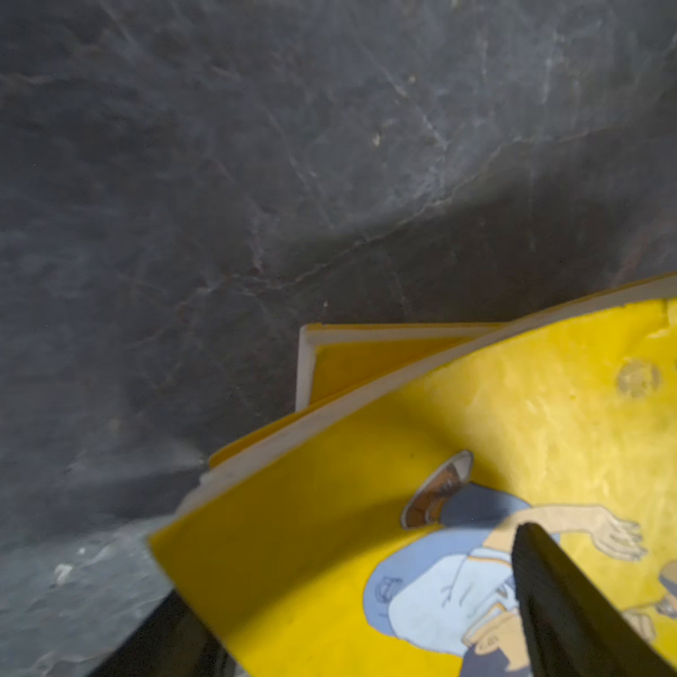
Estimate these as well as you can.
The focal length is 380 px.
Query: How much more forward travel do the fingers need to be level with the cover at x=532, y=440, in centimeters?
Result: 1.1 cm.
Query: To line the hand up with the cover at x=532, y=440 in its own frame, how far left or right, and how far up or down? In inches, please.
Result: Right 1.5 in / up 0.9 in.
